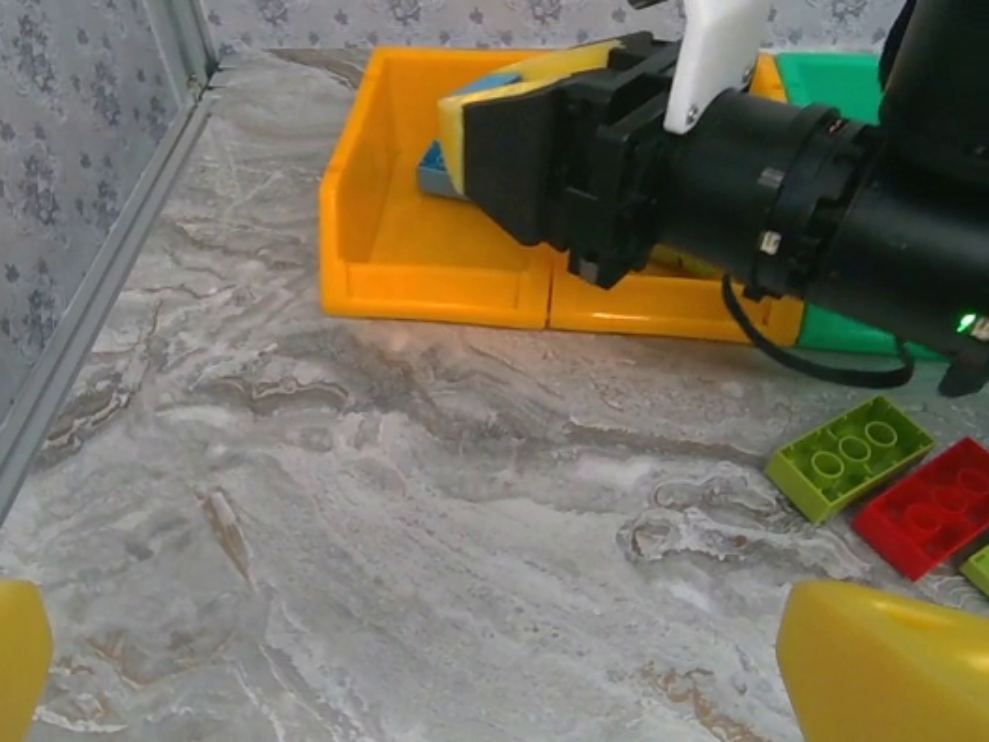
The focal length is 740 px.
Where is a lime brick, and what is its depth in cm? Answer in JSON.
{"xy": [845, 454], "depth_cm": 33.4}
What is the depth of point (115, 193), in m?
0.578
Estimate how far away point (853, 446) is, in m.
0.331
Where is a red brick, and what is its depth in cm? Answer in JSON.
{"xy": [933, 504], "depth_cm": 30.6}
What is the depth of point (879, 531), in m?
0.307
